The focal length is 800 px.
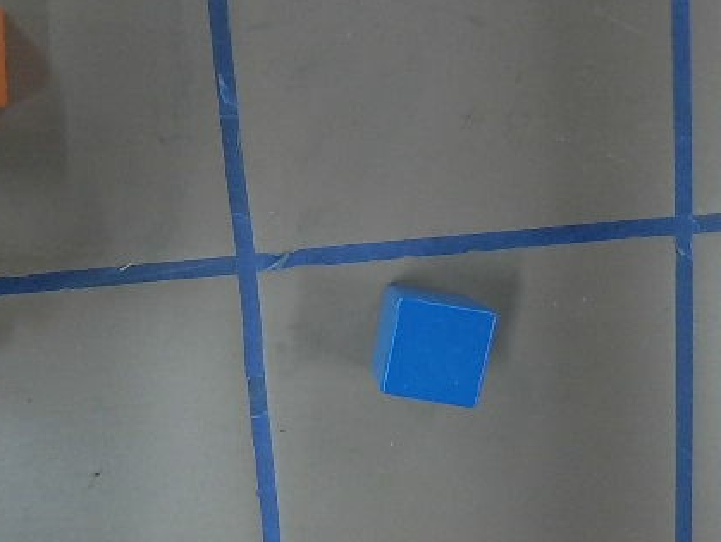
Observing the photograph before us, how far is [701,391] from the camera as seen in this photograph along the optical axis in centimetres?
45.6

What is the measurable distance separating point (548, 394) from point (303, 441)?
5.43 inches

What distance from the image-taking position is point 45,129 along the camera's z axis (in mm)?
408

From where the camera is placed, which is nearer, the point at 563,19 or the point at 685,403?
the point at 563,19

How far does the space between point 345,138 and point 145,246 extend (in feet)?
0.392

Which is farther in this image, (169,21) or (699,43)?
(699,43)

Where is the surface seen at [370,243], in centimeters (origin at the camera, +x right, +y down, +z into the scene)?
(0.5, -1.5, 43.0)

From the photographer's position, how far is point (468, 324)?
389 millimetres

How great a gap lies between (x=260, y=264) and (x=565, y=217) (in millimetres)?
165

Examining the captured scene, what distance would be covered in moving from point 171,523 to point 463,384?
0.603ft

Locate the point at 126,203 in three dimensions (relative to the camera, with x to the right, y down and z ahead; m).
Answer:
(-0.122, -0.035, 0.416)

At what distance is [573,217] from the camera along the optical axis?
439mm

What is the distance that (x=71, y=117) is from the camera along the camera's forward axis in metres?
0.409

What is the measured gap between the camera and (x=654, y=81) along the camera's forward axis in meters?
0.435

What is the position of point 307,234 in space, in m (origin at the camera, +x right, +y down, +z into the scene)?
(-0.028, -0.019, 0.426)

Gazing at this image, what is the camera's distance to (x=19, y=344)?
0.418 m

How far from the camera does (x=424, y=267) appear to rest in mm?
434

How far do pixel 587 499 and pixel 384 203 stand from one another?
20.5 centimetres

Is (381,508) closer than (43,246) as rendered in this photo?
No

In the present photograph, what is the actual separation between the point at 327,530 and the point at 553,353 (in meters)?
0.160

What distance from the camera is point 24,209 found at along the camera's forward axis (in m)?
0.411
